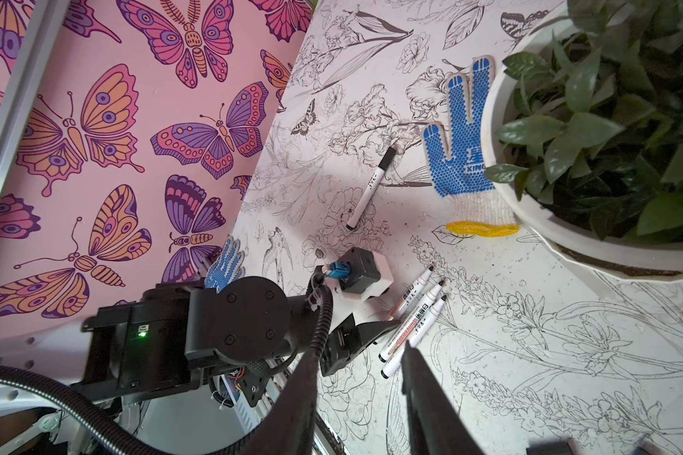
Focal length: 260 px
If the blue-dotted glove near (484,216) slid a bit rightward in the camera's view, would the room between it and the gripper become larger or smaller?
Larger
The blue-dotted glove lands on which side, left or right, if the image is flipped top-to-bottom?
Right
